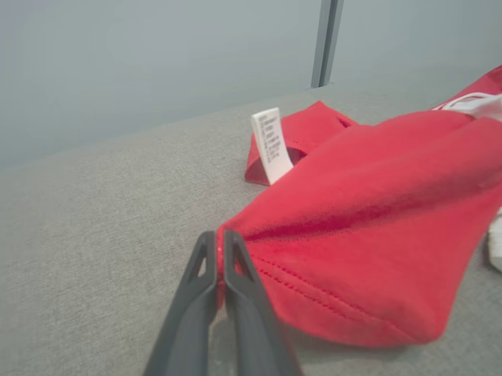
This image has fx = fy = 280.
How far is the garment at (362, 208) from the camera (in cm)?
13.0
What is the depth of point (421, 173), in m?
0.127
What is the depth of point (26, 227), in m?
0.207
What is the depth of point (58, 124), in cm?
53.6
